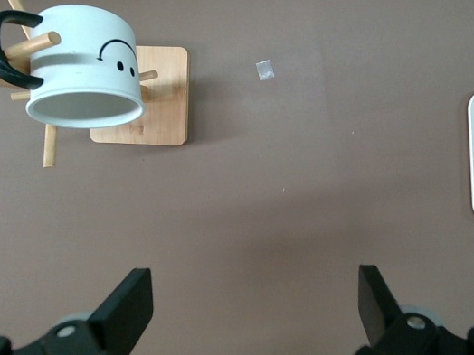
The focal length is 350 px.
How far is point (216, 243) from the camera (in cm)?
58.6
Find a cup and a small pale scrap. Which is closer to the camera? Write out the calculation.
Cup: pixel (82, 83), depth ≈ 28.4 cm
Small pale scrap: pixel (263, 66), depth ≈ 56.9 cm
Comparison: 28.4 < 56.9
Closer to the camera: cup
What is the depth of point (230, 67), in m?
0.571
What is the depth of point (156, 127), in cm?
57.3
